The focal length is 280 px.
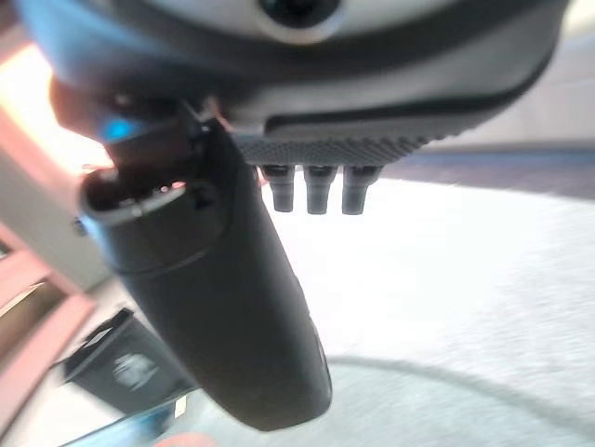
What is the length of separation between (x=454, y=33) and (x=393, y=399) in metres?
0.595

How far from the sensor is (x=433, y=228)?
2.656 feet

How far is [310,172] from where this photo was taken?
13.7 centimetres

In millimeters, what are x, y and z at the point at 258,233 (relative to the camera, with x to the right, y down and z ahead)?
(-7, 0, 55)

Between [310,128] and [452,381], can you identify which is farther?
[452,381]

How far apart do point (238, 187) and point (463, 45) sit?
0.144 feet

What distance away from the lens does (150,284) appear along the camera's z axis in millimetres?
50

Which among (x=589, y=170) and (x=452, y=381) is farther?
(x=589, y=170)

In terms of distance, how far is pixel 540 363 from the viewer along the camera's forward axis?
0.422m

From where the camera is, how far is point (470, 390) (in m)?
0.450

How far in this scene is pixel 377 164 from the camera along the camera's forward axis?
3.67 inches

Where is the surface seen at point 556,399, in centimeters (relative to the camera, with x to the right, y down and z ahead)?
(35.9, 23.1, 37.9)

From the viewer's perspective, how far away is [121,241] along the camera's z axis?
0.150 ft

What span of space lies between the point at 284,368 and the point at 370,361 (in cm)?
60.9

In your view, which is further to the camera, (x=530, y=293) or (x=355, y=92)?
(x=530, y=293)

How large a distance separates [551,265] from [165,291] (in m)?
0.699

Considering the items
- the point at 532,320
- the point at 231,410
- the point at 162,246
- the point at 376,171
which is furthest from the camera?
the point at 532,320

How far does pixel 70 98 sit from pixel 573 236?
76.8 cm

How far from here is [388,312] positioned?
2.209ft

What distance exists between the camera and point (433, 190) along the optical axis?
962 millimetres

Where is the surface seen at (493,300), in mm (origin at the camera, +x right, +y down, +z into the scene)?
(382, 134, 544)

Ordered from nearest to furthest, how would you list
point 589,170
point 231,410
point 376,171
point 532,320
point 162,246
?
point 162,246, point 231,410, point 376,171, point 532,320, point 589,170

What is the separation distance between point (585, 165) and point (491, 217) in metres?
0.232
